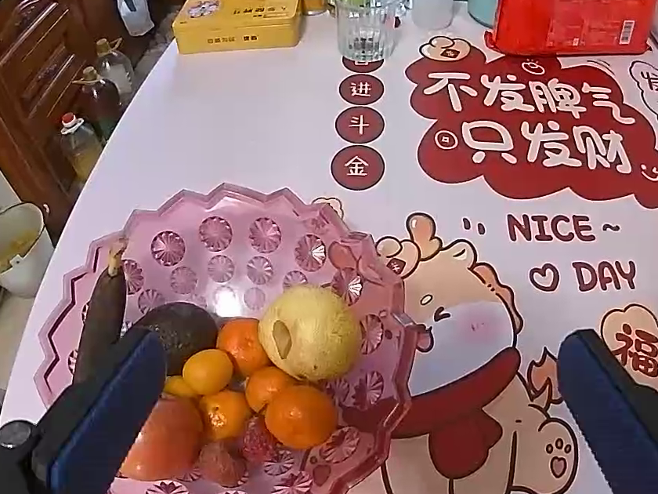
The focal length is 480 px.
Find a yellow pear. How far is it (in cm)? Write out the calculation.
Location: (309, 330)
Endpoints: (275, 299), (347, 371)
Size in the image = √((347 - 275)² + (371 - 299)²) = 102 px
Actual size ≈ 6.8 cm
Depth = focal length × actual size / size in the image = 480 × 6.8 / 102 = 32.0 cm
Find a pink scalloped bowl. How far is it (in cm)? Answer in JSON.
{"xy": [225, 248], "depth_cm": 39.7}
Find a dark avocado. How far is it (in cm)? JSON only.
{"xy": [186, 330], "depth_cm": 33.1}
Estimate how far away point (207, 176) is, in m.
0.499
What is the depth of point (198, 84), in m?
0.608
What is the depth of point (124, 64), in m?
1.582
